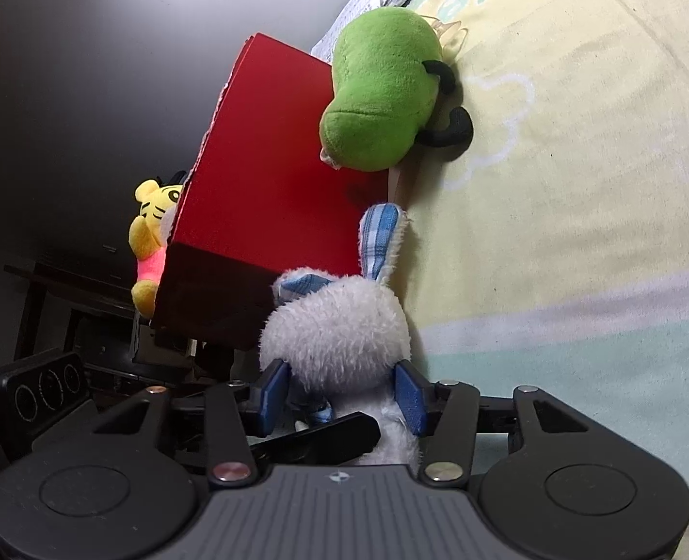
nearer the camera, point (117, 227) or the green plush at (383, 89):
green plush at (383, 89)
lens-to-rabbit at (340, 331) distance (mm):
138
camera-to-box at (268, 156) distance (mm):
206
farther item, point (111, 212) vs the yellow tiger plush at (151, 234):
point (111, 212)
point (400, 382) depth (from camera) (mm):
127
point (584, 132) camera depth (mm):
119
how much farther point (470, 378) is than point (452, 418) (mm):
70
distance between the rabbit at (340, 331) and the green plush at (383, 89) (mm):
133
